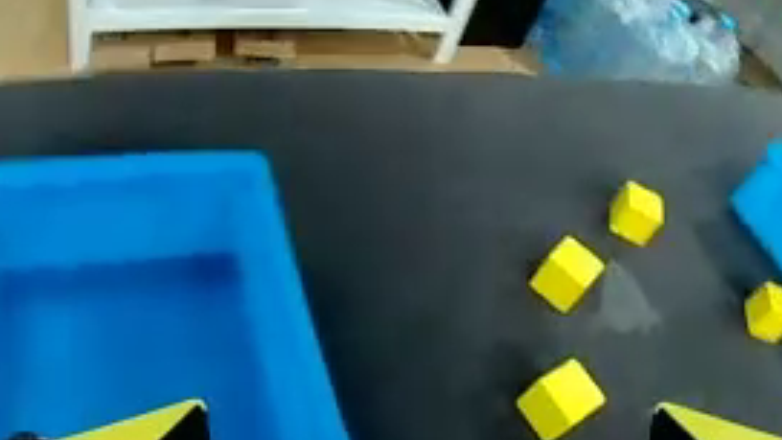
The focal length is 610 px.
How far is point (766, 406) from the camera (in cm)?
37.6
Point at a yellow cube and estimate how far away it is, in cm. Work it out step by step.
Position in the image: (562, 395)
Edge pixels: (530, 421), (591, 377)
Size in the image = sqrt((591 - 530)**2 + (421 - 377)**2) = 75 px
True size ~ 4.1 cm
Depth = focal length * true size / size in the image = 610 * 4.1 / 75 = 33.3 cm
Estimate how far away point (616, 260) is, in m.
0.437
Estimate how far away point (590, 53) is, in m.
1.960
